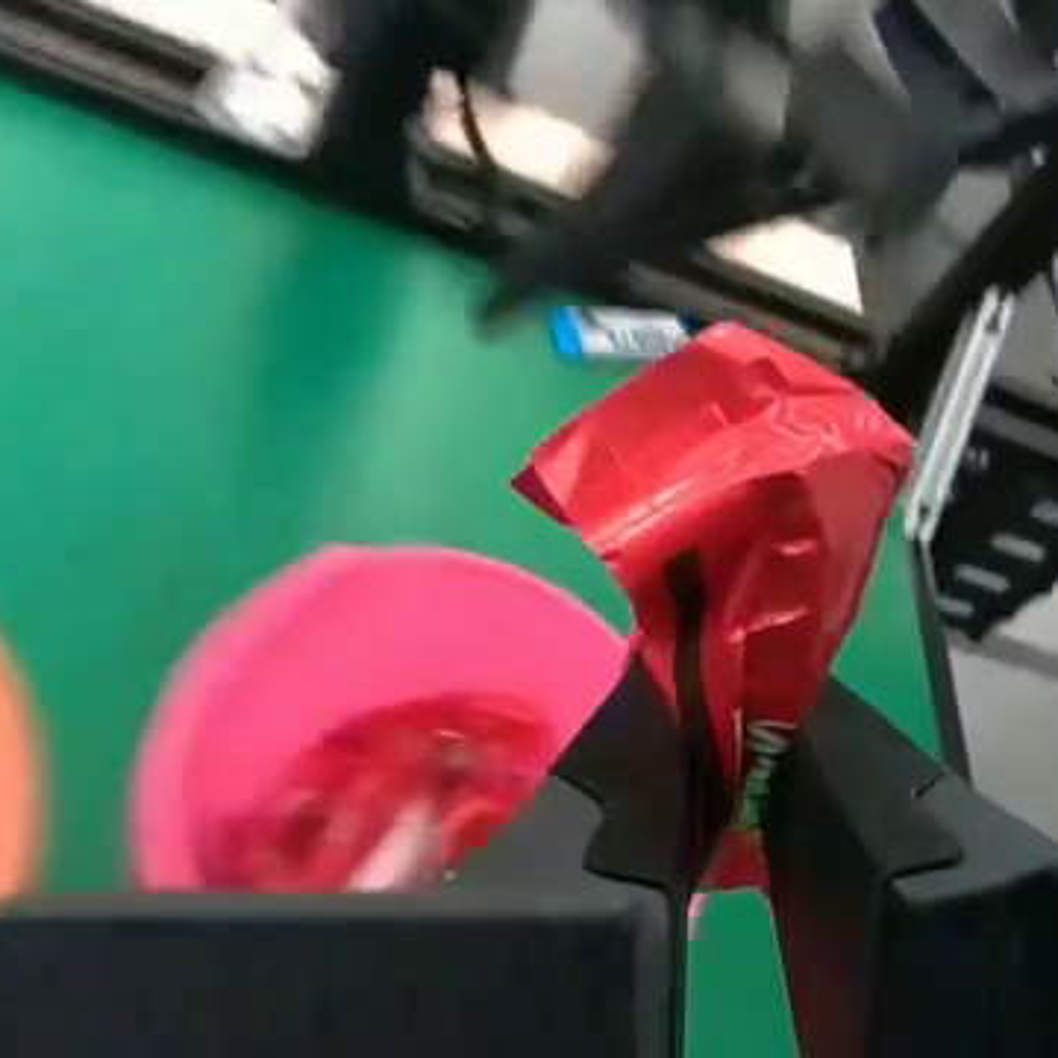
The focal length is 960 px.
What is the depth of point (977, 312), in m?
0.57
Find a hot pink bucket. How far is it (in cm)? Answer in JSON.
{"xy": [383, 627], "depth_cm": 29.9}
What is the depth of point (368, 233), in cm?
52.9
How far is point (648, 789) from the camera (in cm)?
7.2
